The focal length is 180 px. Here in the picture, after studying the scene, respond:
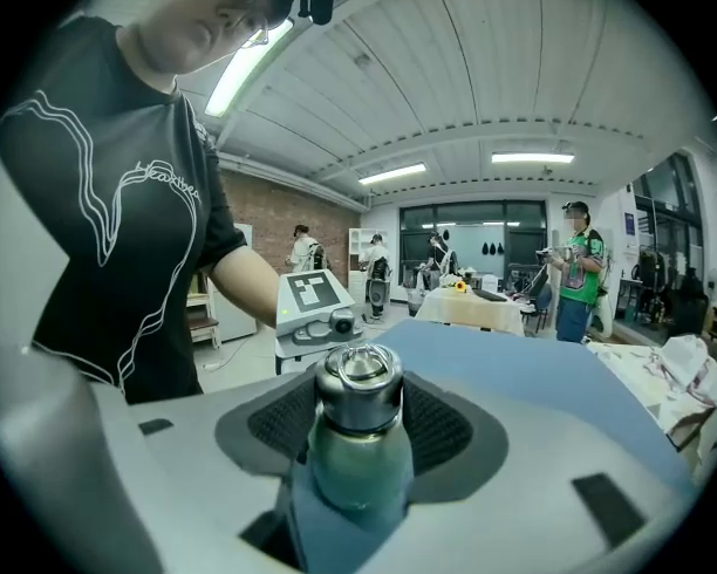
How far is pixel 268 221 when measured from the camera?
283.0 centimetres

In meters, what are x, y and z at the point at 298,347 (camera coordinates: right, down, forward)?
(-0.062, 0.062, 0.172)

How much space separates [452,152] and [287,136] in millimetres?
2604

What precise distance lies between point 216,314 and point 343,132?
294.7cm

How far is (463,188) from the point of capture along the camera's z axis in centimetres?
326.4

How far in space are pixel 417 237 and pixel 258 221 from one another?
3626 millimetres

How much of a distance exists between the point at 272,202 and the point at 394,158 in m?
2.302

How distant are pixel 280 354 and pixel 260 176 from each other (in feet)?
10.528

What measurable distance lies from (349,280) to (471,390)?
162.25 inches

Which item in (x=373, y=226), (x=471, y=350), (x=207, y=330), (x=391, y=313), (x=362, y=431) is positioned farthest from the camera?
(x=373, y=226)

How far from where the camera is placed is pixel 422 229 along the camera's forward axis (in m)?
4.232

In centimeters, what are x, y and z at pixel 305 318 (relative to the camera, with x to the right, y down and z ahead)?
(-5.3, 3.1, 17.2)

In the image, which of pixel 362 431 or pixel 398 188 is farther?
pixel 398 188

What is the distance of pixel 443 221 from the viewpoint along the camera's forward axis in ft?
12.879

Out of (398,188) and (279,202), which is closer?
(279,202)

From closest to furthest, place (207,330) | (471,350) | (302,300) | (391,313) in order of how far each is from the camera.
1. (302,300)
2. (471,350)
3. (207,330)
4. (391,313)

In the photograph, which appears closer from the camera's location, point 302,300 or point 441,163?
point 302,300

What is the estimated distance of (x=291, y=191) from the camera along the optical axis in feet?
10.125

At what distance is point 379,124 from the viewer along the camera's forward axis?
184.2cm

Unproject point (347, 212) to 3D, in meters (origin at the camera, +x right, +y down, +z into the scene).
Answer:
(-0.295, -1.970, 4.460)

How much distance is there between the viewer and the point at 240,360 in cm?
158.5

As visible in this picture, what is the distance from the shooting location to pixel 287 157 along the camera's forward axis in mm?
2545

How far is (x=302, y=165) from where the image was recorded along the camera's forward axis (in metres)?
2.878
